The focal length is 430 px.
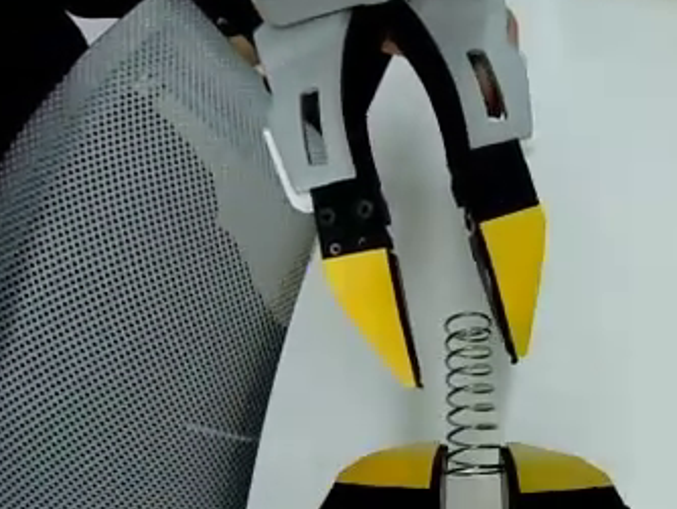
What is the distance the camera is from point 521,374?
0.628 feet

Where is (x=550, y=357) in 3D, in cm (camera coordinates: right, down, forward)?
(10.3, 5.2, 19.0)

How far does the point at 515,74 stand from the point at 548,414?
6.04 inches

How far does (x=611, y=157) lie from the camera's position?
0.778 feet

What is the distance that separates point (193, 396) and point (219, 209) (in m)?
0.106

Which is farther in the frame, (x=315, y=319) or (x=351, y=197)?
(x=315, y=319)

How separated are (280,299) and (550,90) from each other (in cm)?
24.9

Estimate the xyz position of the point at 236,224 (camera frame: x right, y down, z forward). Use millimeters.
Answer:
(-63, -18, 256)

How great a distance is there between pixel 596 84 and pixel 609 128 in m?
0.054

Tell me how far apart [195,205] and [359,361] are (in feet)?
0.411

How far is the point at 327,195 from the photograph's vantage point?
5.37 inches

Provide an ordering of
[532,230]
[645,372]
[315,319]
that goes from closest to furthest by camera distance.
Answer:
[532,230], [645,372], [315,319]

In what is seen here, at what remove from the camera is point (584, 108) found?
264 millimetres

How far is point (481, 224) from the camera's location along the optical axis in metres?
0.126

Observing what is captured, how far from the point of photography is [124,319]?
201 millimetres

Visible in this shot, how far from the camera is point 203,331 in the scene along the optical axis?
0.778ft

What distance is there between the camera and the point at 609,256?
0.205 metres

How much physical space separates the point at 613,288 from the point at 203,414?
0.242 metres

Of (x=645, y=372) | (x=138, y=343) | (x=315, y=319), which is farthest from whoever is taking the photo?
(x=315, y=319)

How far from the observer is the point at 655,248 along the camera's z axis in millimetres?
197

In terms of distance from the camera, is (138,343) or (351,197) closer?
(351,197)

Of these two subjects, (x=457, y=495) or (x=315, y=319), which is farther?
(x=315, y=319)

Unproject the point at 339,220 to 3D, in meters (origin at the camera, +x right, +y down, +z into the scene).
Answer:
(0.000, -0.011, 0.136)
